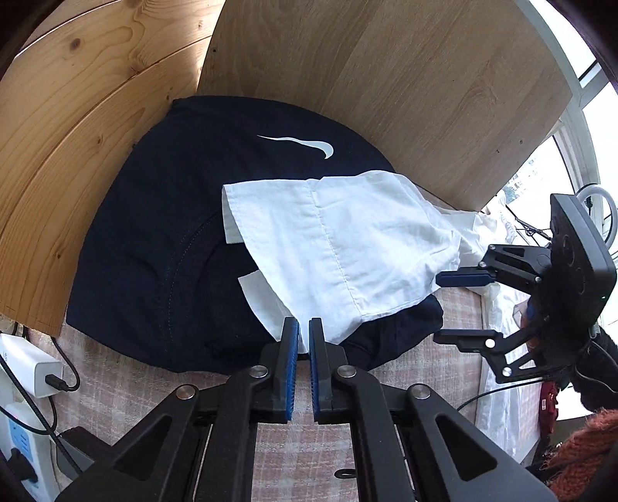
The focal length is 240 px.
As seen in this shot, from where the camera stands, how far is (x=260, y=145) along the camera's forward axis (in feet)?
0.76

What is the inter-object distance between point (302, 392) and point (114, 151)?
0.29 m

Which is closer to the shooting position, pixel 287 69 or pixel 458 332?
pixel 458 332

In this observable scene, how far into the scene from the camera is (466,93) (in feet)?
0.73

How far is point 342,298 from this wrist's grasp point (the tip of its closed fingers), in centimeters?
3.3

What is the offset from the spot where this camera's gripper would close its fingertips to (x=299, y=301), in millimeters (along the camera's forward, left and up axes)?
(16, 3, 9)

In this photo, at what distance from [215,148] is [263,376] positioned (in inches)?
8.67

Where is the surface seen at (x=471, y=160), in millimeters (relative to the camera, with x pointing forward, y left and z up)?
(316, -293, 177)

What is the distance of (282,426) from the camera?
180 mm

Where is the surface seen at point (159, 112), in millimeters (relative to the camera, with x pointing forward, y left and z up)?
(195, 168, 171)

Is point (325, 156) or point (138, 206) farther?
point (325, 156)

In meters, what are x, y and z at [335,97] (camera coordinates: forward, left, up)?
(0.265, -0.041, 0.222)

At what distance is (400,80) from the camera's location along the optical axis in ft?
0.77

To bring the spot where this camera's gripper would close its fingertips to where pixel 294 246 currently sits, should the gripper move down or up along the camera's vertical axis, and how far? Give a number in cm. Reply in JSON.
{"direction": "up", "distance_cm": 4.4}

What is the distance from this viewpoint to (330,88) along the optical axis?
0.26 meters

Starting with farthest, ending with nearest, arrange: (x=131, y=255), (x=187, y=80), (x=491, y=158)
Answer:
(x=491, y=158), (x=187, y=80), (x=131, y=255)

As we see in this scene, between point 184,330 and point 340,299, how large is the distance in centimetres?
10.9

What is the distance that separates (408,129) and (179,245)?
339 millimetres

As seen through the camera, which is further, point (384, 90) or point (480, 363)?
point (480, 363)

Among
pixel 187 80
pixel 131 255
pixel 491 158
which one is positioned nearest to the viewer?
pixel 131 255

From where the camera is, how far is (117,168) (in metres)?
0.16

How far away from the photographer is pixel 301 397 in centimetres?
19.7

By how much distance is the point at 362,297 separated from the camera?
0.15 m

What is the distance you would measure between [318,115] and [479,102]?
26.1cm

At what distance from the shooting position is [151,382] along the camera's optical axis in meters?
0.15

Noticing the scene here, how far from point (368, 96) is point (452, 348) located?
1.256 ft

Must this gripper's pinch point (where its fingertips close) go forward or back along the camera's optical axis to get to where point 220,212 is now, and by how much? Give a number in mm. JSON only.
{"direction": "forward", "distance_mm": 54}
